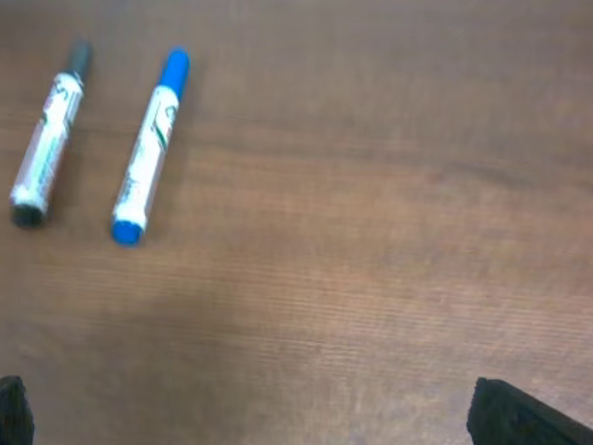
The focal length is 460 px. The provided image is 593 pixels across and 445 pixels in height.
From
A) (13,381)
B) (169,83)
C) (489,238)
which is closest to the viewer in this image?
(13,381)

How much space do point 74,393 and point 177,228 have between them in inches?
3.66

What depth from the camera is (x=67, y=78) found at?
0.892ft

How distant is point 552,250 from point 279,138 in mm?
160

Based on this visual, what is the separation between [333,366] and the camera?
20.9cm

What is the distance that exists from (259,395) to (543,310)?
14.3cm

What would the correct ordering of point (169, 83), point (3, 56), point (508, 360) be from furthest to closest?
point (3, 56)
point (169, 83)
point (508, 360)

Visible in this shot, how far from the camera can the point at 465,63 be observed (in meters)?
0.33

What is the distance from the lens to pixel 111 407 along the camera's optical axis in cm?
19.1

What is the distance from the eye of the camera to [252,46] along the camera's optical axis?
1.060 ft

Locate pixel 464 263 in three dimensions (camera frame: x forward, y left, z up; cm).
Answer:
(24.3, -8.5, -2.1)

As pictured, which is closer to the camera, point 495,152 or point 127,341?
point 127,341

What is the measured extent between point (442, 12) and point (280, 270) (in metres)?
0.25

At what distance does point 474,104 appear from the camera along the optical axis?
1.006ft

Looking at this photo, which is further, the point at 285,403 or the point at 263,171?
the point at 263,171

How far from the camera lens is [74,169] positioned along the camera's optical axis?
10.07 inches

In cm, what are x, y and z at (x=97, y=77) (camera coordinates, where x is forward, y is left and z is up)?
(29.7, 13.3, 9.7)

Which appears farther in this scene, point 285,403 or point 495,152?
point 495,152

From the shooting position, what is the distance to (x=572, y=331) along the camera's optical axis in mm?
228

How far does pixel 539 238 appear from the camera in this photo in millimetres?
255

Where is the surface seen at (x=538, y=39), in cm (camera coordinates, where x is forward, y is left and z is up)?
(34.7, -17.2, 13.1)

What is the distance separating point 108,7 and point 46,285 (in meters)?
0.23
